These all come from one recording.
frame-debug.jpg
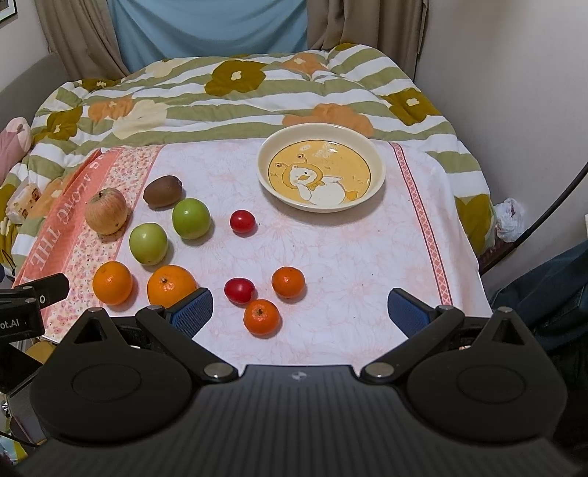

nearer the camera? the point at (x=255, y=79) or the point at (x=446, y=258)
The point at (x=446, y=258).
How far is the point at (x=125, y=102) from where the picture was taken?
Approx. 92.1 cm.
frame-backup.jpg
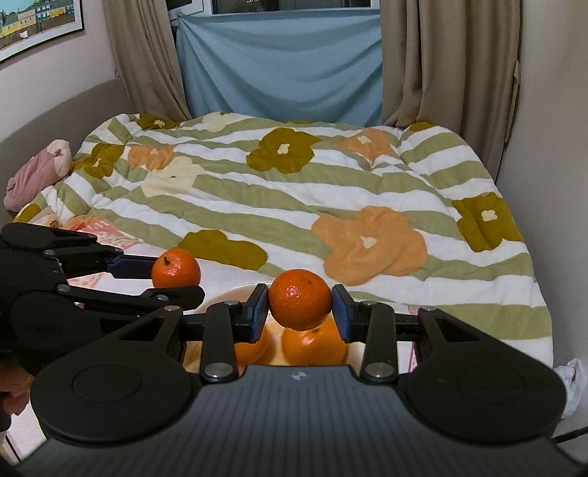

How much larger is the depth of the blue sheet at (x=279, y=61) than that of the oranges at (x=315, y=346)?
Approx. 102.2 cm.
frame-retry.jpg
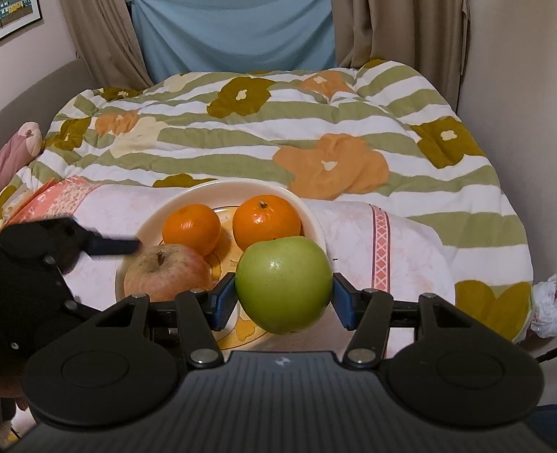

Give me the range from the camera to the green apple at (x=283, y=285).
Approx. 11.6 cm.
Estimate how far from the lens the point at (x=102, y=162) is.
Approx. 82.0 cm.
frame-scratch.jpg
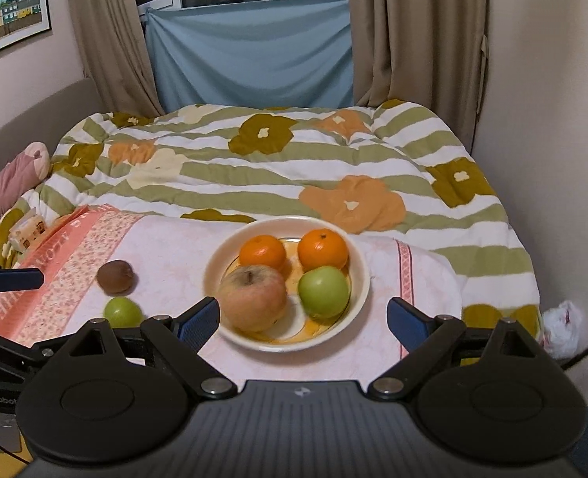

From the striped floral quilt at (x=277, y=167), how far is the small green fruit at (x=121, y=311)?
Approx. 68.8 cm.
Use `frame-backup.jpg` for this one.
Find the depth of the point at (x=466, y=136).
Approx. 105.2 cm.
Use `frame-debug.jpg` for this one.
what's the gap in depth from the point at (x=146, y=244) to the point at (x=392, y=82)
Approx. 66.7 cm.
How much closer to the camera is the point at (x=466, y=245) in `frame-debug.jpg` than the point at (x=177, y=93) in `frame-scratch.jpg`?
119.6 cm.
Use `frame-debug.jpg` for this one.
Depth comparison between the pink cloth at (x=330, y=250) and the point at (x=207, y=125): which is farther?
The point at (x=207, y=125).
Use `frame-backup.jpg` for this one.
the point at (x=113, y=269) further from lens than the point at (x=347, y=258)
No.
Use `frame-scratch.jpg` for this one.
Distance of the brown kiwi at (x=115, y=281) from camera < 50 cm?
Yes.
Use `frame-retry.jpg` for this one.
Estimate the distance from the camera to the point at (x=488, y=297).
Approx. 35.5 cm.
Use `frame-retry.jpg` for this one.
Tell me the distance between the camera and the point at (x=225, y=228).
Approx. 28.3 cm.
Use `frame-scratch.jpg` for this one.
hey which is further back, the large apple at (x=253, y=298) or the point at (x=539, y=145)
The point at (x=539, y=145).
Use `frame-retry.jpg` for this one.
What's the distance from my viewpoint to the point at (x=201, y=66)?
Approx. 131.8 cm.
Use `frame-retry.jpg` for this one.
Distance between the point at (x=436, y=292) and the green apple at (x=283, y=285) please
Approx. 15.7 cm.
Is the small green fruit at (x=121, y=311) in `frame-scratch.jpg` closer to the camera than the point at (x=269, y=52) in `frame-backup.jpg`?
Yes.
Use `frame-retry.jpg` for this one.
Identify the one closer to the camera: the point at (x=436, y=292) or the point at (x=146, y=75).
The point at (x=436, y=292).
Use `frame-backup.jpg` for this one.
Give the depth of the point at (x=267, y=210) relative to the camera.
Approx. 73.0 cm.
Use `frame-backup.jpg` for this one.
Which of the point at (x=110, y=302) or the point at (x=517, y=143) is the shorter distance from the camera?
The point at (x=110, y=302).
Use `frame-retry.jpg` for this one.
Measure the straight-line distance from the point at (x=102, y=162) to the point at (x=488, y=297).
Approx. 118.8 cm.
